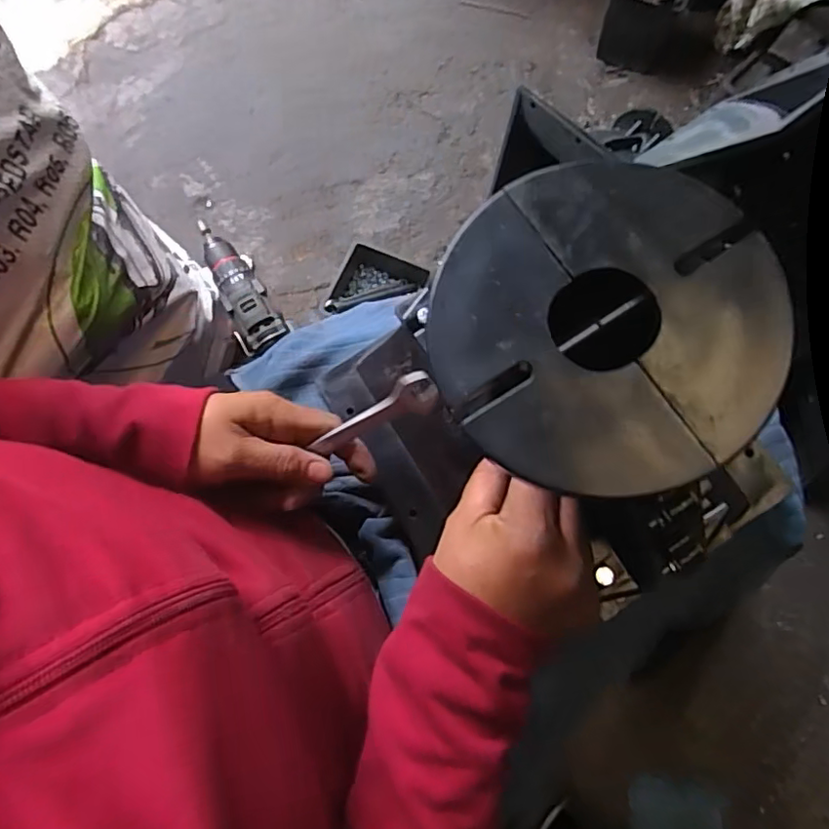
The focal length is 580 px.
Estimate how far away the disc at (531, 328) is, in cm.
19.7
